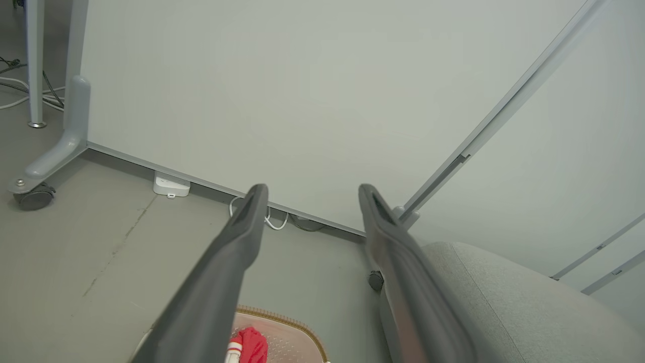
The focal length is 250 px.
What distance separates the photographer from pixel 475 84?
0.639 metres

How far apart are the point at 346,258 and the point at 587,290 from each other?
136.3cm

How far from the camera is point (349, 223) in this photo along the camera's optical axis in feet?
2.917

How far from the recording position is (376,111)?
2.148 feet

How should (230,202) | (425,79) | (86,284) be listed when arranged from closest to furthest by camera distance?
1. (86,284)
2. (425,79)
3. (230,202)

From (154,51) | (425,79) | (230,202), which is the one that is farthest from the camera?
(230,202)

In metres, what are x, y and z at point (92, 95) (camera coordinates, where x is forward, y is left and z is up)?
(0.552, 0.539, 0.189)

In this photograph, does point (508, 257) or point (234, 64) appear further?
point (508, 257)

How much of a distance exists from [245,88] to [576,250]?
1.705m

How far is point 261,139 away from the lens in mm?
663

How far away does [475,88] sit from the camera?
646 mm

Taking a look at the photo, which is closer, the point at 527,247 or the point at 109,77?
the point at 109,77

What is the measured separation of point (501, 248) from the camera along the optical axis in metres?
1.092

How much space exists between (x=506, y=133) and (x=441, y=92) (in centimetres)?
28.9

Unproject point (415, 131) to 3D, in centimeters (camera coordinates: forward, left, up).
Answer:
(70.0, -26.8, 12.5)

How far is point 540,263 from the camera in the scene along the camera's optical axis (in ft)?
3.989

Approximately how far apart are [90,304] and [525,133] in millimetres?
1173

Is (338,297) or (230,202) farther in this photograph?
(230,202)

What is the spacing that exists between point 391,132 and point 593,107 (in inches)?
25.70

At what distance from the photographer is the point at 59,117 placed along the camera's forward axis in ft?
2.360

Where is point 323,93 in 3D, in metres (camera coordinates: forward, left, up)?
(0.611, -0.005, 0.205)

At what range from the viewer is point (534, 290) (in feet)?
1.803

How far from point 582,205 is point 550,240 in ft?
0.710
